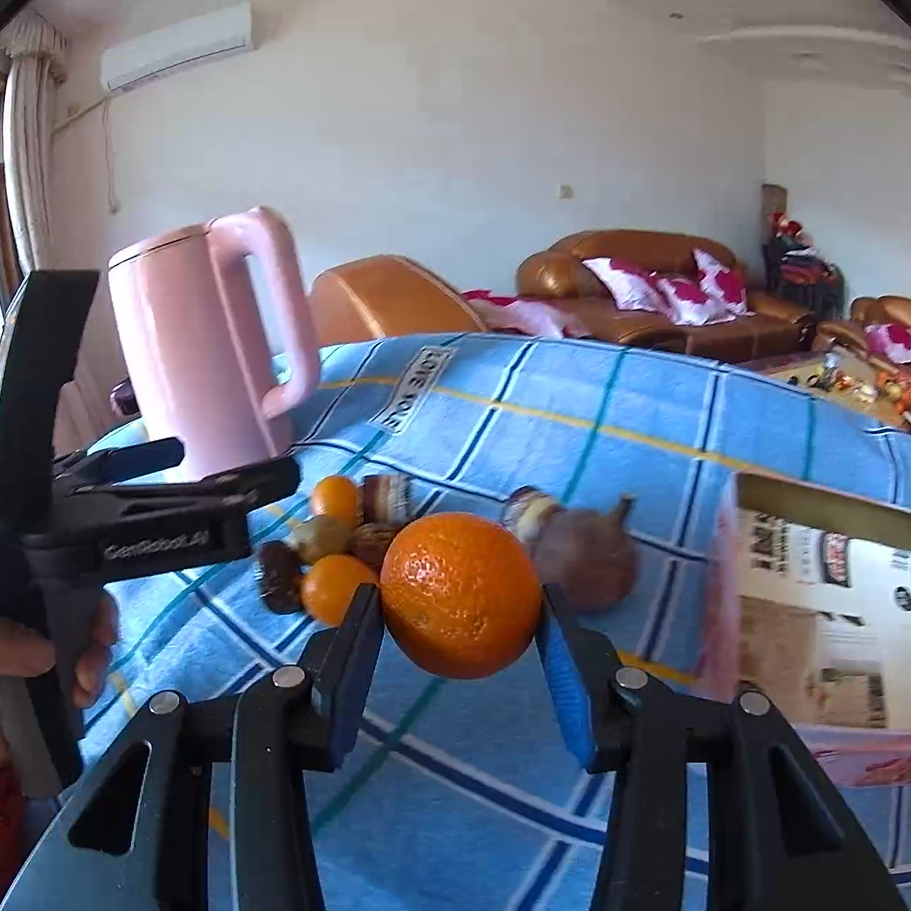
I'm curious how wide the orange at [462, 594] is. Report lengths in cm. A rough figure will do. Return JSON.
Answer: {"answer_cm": 4}
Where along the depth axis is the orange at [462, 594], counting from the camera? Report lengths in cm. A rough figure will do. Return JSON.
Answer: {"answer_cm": 10}
